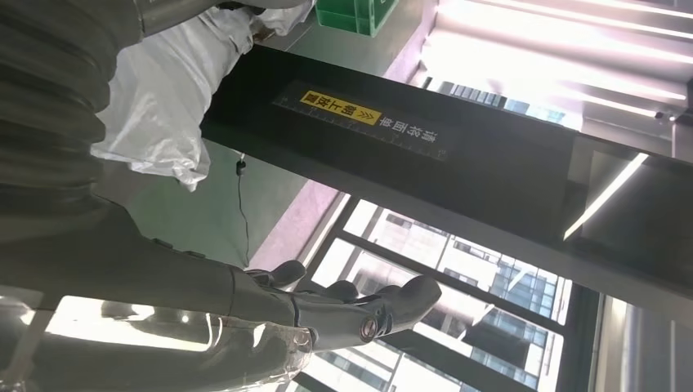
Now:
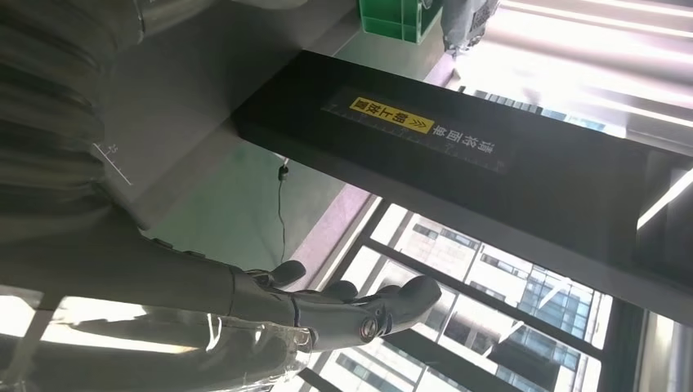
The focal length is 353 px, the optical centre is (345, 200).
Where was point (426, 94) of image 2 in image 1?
[372, 86]
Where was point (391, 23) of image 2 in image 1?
[345, 16]
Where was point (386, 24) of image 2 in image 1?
[340, 17]
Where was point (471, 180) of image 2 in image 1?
[416, 168]
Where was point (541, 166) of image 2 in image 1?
[480, 153]
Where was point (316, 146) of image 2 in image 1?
[268, 140]
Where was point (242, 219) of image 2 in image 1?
[202, 216]
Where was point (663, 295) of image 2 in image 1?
[583, 267]
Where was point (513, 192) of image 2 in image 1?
[454, 178]
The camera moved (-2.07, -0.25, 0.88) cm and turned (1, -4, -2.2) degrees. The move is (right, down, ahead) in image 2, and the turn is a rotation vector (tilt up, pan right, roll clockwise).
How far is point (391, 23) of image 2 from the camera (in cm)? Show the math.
Same point in image 1: (345, 16)
Lens distortion: small
With the camera's turn undone = (345, 16) rotated by (-1, 4, 2.2) degrees = (376, 24)
Shift in x = 376 − 391 = -15 px
Pixels from centre = 376 − 345 = 31 px
Depth = (focal length × move right − pixels from centre × move ahead) / shift = (353 × (-2.07) − 31 × 0.88) / (-15) = (-730.71 − 27.28) / (-15) = -757.99 / (-15) = 50.5 cm
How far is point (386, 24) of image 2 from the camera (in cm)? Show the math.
Same point in image 1: (340, 17)
Lens distortion: small
With the camera's turn undone = (340, 17) rotated by (-1, 4, 2.2) degrees = (371, 25)
Shift in x = 371 − 386 = -15 px
Pixels from centre = 371 − 345 = 26 px
Depth = (focal length × move right − pixels from centre × move ahead) / shift = (353 × (-2.07) − 26 × 0.88) / (-15) = (-730.71 − 22.88) / (-15) = -753.59 / (-15) = 50.2 cm
